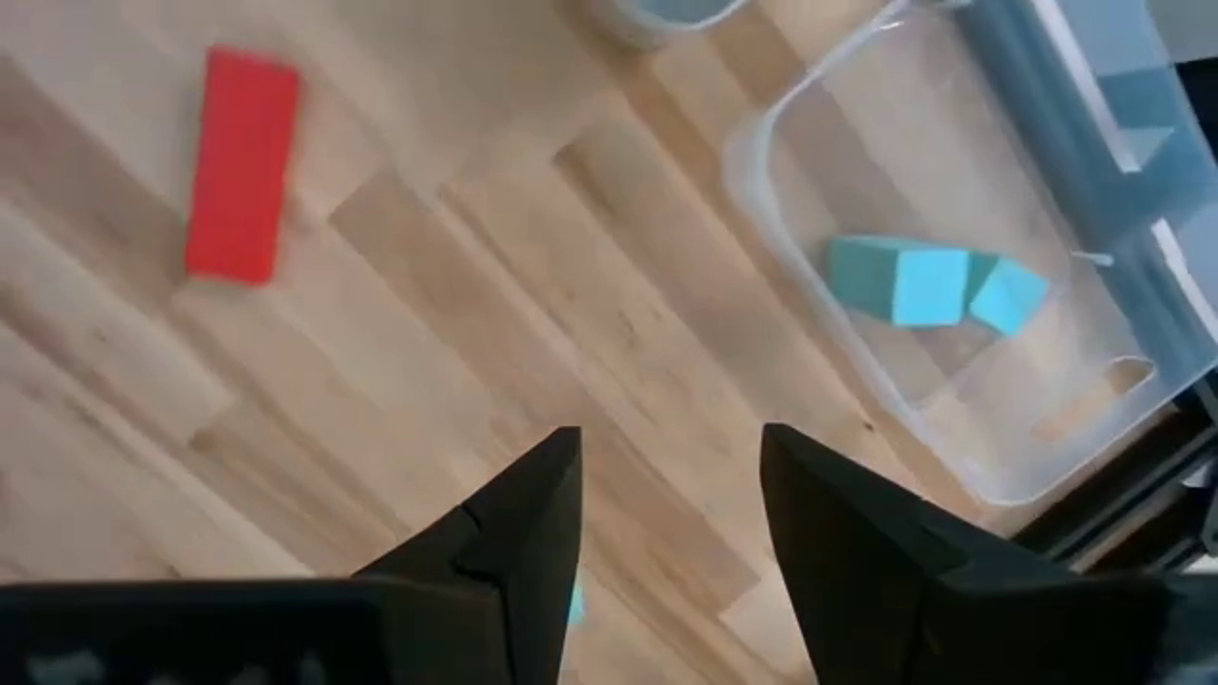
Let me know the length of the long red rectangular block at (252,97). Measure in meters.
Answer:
0.09
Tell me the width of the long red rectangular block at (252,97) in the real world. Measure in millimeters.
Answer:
33
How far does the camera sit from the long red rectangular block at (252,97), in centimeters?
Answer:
24
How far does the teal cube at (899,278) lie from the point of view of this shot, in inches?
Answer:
10
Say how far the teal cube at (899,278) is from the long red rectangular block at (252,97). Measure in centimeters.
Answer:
27
